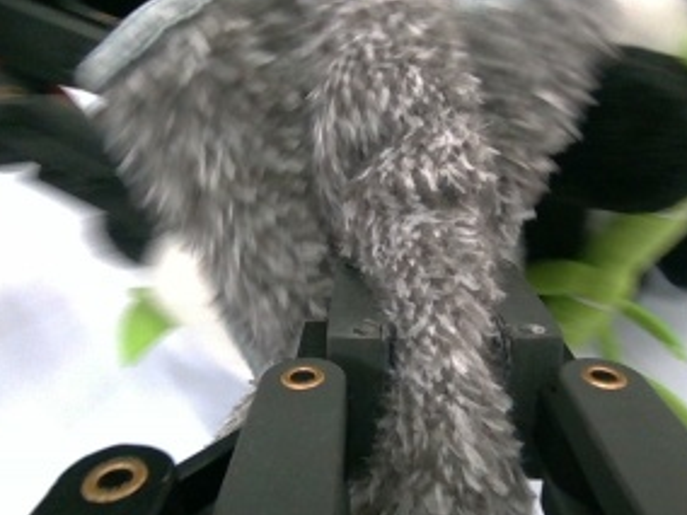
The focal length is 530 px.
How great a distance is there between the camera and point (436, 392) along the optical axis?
7.2 centimetres

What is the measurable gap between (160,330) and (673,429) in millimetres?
233

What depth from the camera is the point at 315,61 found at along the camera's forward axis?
9.2cm

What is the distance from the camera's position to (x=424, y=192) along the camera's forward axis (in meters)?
0.083

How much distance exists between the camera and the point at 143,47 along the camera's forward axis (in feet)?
0.309

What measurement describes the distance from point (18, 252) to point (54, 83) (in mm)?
190

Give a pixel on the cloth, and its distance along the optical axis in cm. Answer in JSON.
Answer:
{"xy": [351, 155], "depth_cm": 8.9}

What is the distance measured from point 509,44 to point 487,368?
0.183 feet

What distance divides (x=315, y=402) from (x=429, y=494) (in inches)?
0.80

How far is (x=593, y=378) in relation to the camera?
0.225 ft

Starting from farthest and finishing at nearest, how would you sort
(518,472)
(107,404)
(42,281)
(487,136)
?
(42,281) → (107,404) → (487,136) → (518,472)

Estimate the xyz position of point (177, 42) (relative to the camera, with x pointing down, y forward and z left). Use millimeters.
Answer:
(-37, 94, 29)

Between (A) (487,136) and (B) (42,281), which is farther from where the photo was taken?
(B) (42,281)

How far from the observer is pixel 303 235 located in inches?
3.81

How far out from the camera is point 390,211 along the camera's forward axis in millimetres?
84

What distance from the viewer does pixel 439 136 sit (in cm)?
8.4

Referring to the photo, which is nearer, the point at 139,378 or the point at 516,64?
the point at 516,64

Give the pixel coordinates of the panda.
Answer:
(651, 124)

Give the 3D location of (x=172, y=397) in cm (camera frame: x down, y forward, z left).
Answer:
(6.3, 24.0, 7.6)
